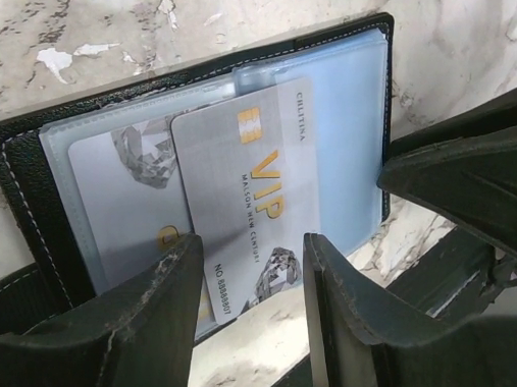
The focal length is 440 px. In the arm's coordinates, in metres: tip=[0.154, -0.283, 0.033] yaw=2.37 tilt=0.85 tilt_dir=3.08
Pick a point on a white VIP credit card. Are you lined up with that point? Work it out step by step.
White VIP credit card: at (246, 154)
Going straight down, the gripper lands at: (235, 232)
Offset right in the picture ≈ 0.005 m
Offset up in the picture ≈ 0.028 m
Picture right, in the arm's axes = (cos(yaw), sin(yaw)) = (cos(2.37), sin(2.37)) = (-0.717, 0.697)
Picture up, in the arm's axes = (-sin(yaw), cos(yaw)) = (-0.697, -0.717)
Move = offset right · picture right + offset up · picture up = 0.005 · (-0.717, 0.697) + 0.028 · (-0.697, -0.717) = (-0.023, -0.017) m
Goal = tip + move = (0.154, -0.283) + (-0.023, -0.017) = (0.131, -0.300) m
Distance to move = √((-0.023)² + (-0.017)²) = 0.029 m
Lined up (within 0.02 m)? 0.029 ≥ 0.02, so no
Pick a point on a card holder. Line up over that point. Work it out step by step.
Card holder: at (15, 151)
Going straight down, the gripper lands at: (235, 232)
Offset right in the picture ≈ -0.062 m
Offset up in the picture ≈ 0.040 m
Picture right, in the arm's axes = (cos(yaw), sin(yaw)) = (cos(2.37), sin(2.37)) = (-0.717, 0.697)
Picture up, in the arm's axes = (-sin(yaw), cos(yaw)) = (-0.697, -0.717)
Move = offset right · picture right + offset up · picture up = -0.062 · (-0.717, 0.697) + 0.040 · (-0.697, -0.717) = (0.017, -0.072) m
Goal = tip + move = (0.154, -0.283) + (0.017, -0.072) = (0.171, -0.355) m
Distance to move = √(0.017² + (-0.072)²) = 0.074 m
Lined up already (within 0.02 m)? 0.074 ≥ 0.02, so no
